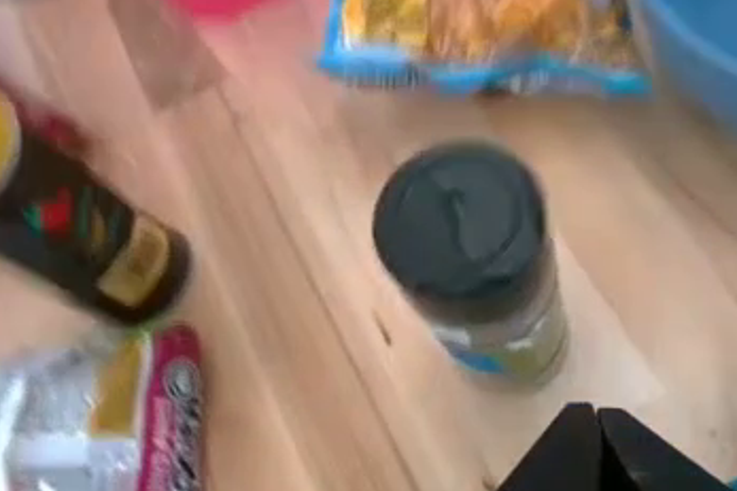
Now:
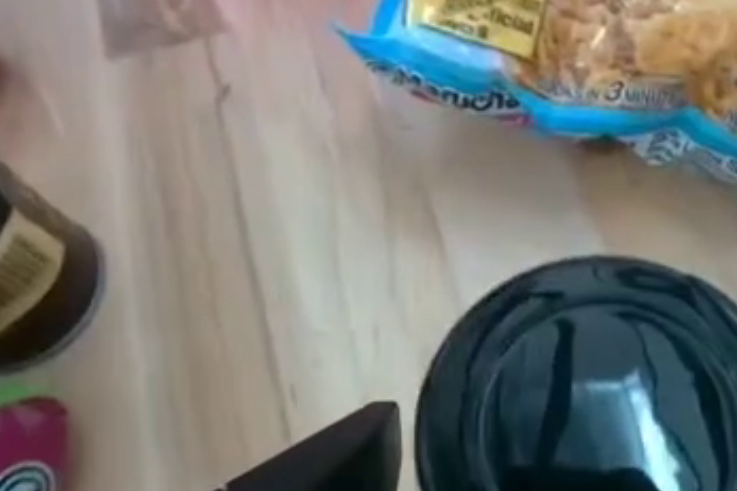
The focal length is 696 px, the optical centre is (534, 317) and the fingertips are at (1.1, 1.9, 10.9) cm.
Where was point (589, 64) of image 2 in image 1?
[466, 40]
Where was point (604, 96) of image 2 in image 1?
[480, 58]
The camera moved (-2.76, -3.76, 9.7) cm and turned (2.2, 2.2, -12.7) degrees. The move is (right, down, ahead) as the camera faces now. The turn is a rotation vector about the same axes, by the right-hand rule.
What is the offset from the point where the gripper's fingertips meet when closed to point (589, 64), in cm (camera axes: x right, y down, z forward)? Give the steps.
Match in image 1: (466, 40)
Lens distortion: small
Corrected for the turn = (466, 40) rotated by (-2.2, -2.2, 12.7) degrees = (499, 59)
Shift in x = 499 - 589 = -90 px
Pixels from centre = 499 - 534 = -35 px
Depth = (focal length × move right - pixels from centre × move ahead) / shift = (696 × (-2.76) - (-35) × 9.7) / (-90) = (-1920.96 - (-339.5)) / (-90) = -1581.46 / (-90) = 17.6 cm
Right of the camera = (x - centre x) × depth / focal length = (589 - 534) × 17.6 / 696 = 1.4 cm
Down from the camera = (y - centre y) × depth / focal length = (64 - 317) × 17.6 / 696 = -6.4 cm
Offset = (right, down, depth) - fingertips = (1.4, -6.4, 17.6) - (1.1, 1.9, 10.9) = (0.3, -8.3, 6.7) cm
Between the fingers? no
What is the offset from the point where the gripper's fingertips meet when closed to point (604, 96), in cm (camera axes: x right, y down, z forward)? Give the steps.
Match in image 1: (480, 58)
Lens distortion: small
Corrected for the turn = (480, 58) rotated by (-2.2, -2.2, 12.7) degrees = (509, 79)
Shift in x = 509 - 604 = -95 px
Pixels from centre = 509 - 534 = -25 px
Depth = (focal length × move right - pixels from centre × move ahead) / shift = (696 × (-2.76) - (-25) × 9.7) / (-95) = (-1920.96 - (-242.5)) / (-95) = -1678.46 / (-95) = 17.7 cm
Right of the camera = (x - centre x) × depth / focal length = (604 - 534) × 17.7 / 696 = 1.8 cm
Down from the camera = (y - centre y) × depth / focal length = (96 - 317) × 17.7 / 696 = -5.6 cm
Offset = (right, down, depth) - fingertips = (1.8, -5.6, 17.7) - (1.1, 1.9, 10.9) = (0.7, -7.5, 6.8) cm
Between the fingers? no
